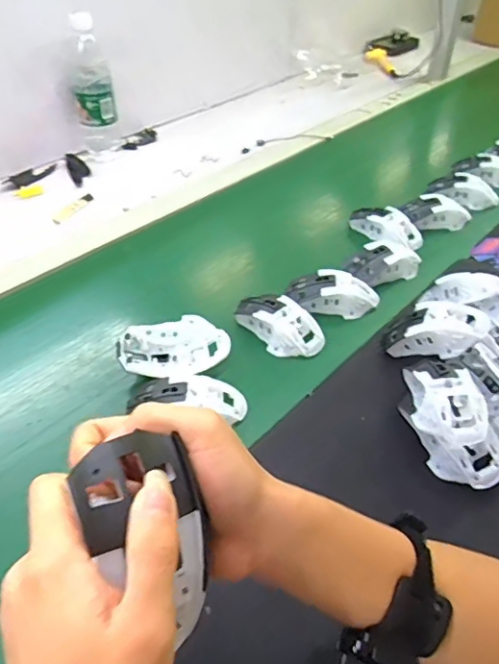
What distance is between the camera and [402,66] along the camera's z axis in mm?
1563

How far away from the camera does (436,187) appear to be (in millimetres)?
881

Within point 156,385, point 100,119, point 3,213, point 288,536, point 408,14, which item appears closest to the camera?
point 288,536

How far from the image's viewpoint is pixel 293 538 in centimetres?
29.1

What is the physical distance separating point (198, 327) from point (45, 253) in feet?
0.934

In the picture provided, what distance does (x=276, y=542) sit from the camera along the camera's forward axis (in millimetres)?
287

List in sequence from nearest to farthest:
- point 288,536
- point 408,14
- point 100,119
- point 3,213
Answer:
1. point 288,536
2. point 3,213
3. point 100,119
4. point 408,14

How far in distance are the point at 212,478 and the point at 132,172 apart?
783 mm

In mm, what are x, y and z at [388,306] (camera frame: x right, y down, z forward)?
(183, -34, 706)

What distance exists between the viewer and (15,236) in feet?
2.615

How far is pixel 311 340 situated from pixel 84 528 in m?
0.414

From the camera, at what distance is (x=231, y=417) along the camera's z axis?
54.8 cm

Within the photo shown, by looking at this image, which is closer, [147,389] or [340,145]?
[147,389]

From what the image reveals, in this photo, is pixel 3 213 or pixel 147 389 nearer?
pixel 147 389

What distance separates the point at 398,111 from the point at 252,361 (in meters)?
0.964

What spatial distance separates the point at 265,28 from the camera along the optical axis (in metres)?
1.174

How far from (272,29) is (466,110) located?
57.7 centimetres

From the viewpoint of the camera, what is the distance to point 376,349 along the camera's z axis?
607mm

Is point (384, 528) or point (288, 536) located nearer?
point (288, 536)

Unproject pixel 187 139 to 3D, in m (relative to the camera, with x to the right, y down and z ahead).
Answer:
(-0.117, -0.369, 1.052)

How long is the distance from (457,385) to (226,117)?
842 millimetres

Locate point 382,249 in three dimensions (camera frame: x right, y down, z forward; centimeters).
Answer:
(17.5, -10.9, 70.9)

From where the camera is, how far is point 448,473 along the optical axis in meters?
0.492
